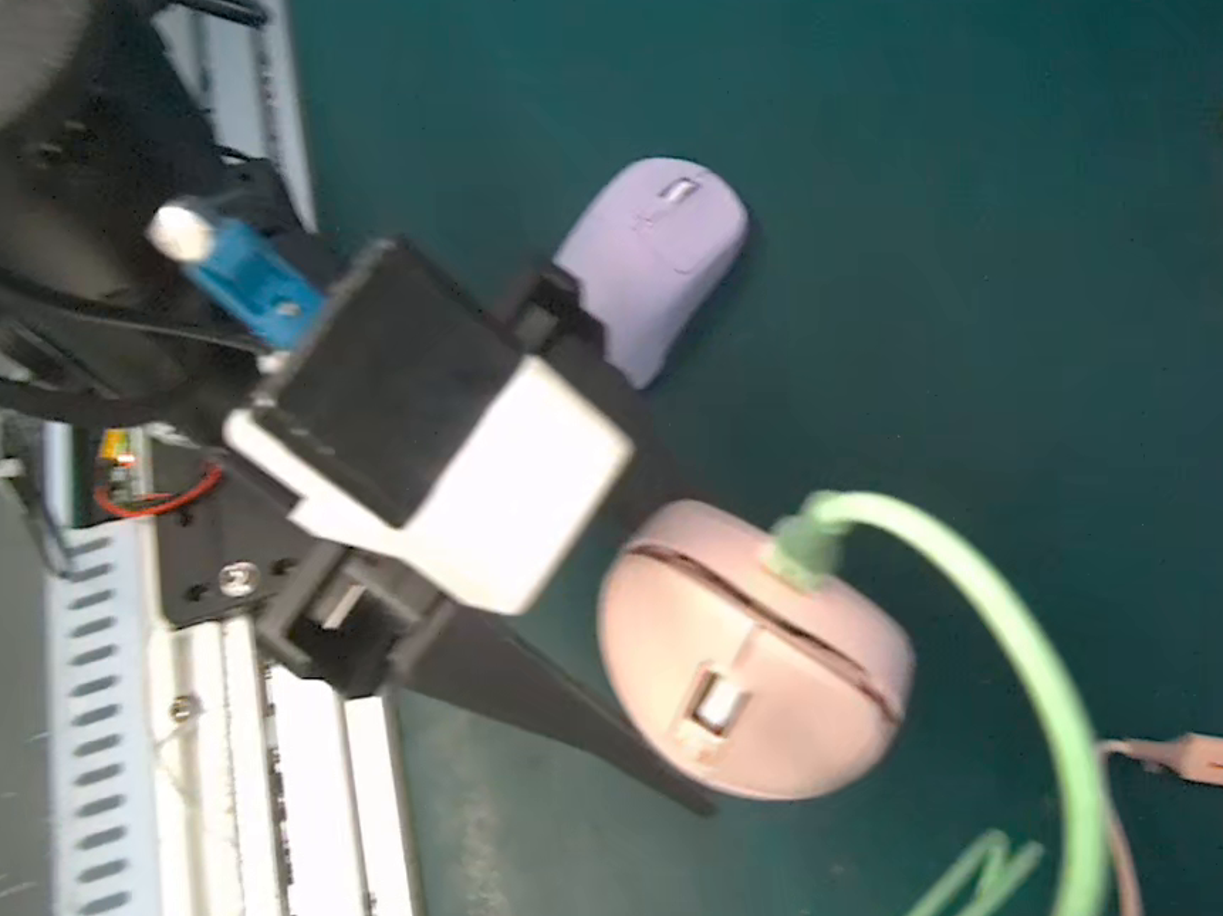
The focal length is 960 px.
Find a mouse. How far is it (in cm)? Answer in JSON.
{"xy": [762, 675], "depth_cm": 18.4}
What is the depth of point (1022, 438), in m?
0.39
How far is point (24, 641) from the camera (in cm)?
39.6
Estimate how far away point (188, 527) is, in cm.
39.8
